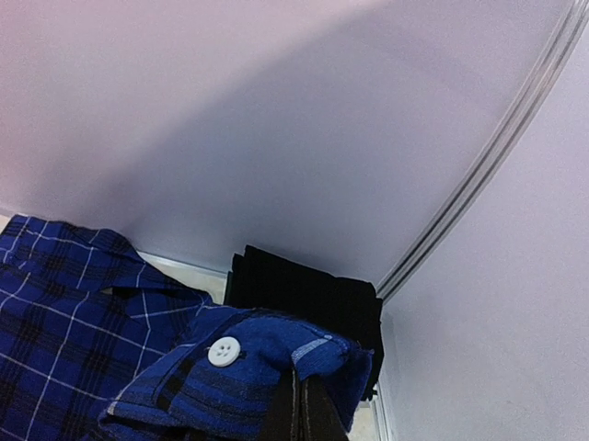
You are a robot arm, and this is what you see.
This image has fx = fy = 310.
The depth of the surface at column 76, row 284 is 0.440 m.
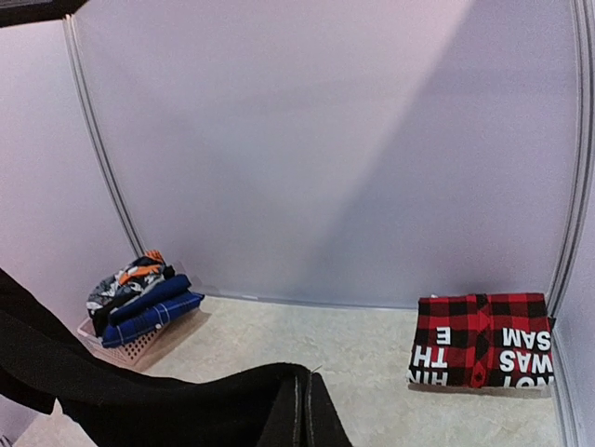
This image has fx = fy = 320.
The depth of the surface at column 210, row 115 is 0.658 m.
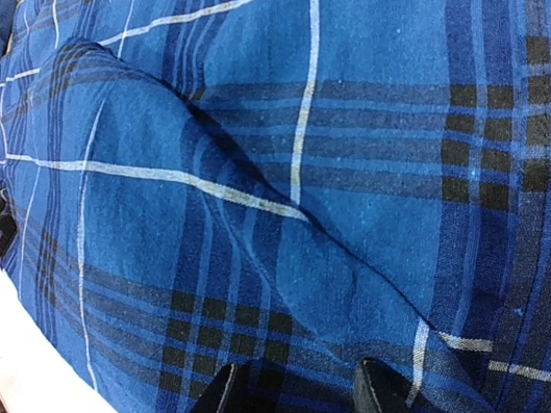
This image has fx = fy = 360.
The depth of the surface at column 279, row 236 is 0.096 m.
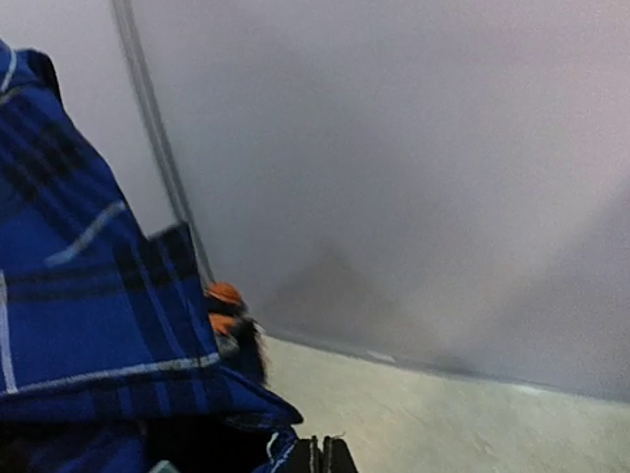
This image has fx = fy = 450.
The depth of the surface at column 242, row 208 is 0.779 m.
